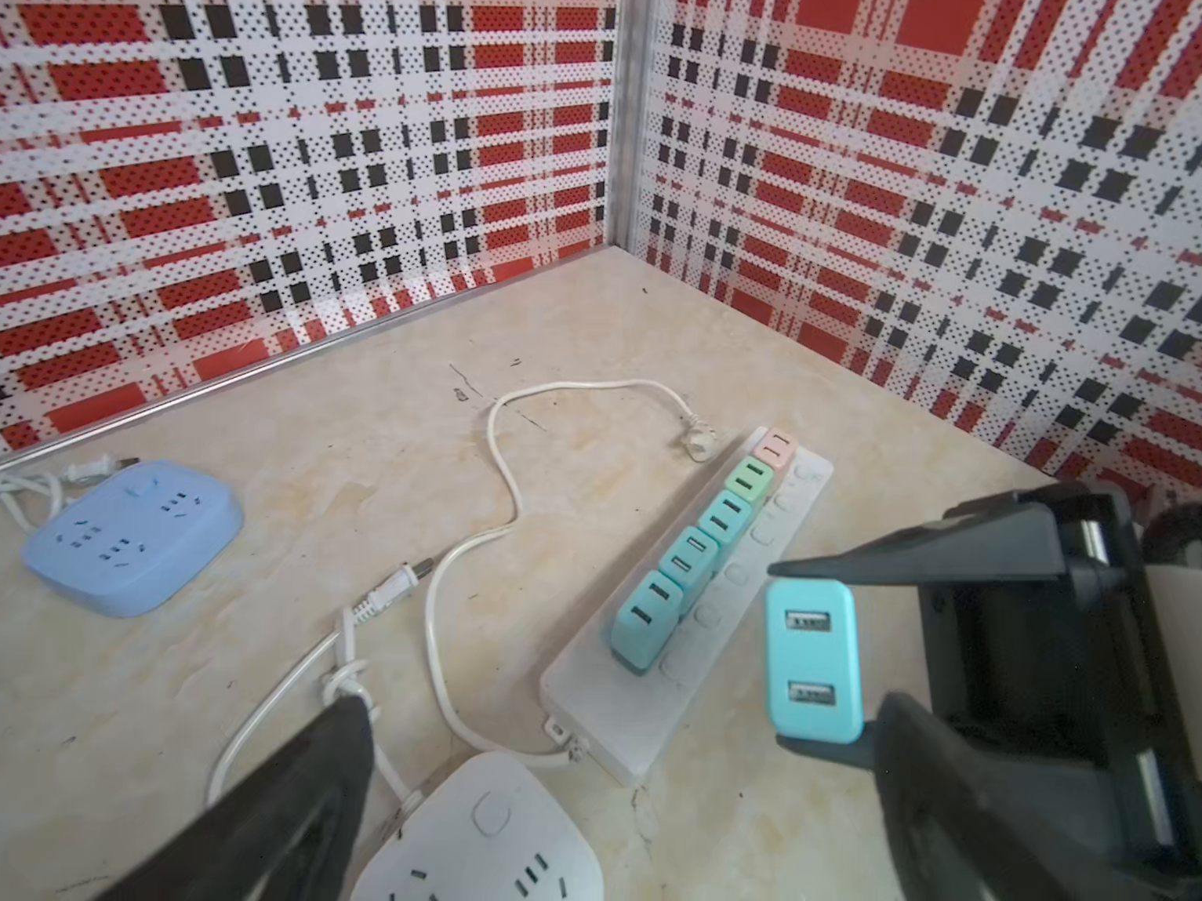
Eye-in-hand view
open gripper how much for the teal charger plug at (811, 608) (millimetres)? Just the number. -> 25
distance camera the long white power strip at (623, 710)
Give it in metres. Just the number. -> 0.308
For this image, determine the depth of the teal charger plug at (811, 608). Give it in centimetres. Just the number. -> 15.4
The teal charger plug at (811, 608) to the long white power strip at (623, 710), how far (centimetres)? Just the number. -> 19.4
